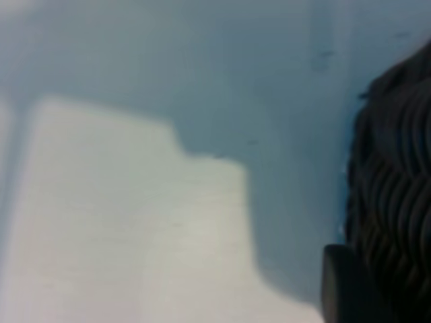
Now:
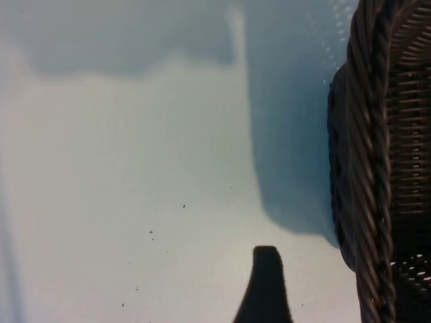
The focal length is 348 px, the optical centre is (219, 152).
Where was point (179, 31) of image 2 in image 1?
out of view
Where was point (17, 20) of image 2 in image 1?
out of view
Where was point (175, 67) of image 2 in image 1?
out of view
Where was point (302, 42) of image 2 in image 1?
out of view
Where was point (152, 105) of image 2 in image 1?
out of view
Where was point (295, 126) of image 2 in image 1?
out of view
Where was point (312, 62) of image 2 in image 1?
out of view
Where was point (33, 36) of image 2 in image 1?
out of view
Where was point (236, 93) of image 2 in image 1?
out of view
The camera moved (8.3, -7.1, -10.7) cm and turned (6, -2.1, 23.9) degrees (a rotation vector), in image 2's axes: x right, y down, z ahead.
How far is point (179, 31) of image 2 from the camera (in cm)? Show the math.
Same point in image 1: out of view, so can't triangulate
Depth ≈ 26.9 cm
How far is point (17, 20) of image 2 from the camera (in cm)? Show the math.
Same point in image 1: out of view, so can't triangulate
Depth ≈ 25.5 cm
